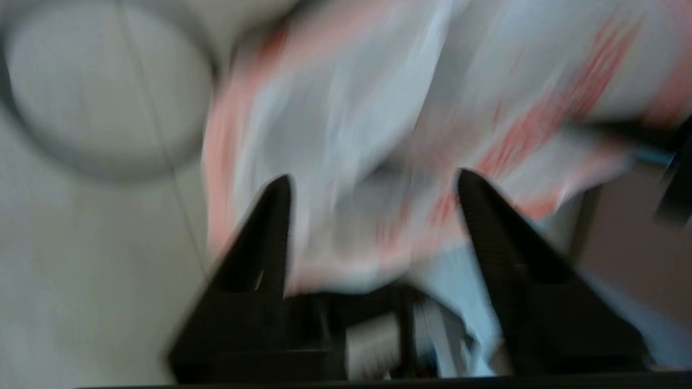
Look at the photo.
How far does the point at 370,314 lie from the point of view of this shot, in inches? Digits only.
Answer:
21.0
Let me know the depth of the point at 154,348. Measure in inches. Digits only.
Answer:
24.0
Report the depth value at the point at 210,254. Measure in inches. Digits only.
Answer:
23.9
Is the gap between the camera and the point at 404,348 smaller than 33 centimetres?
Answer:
Nope
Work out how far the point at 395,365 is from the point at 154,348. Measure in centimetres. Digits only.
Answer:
41.5
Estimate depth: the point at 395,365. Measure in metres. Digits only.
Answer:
0.575
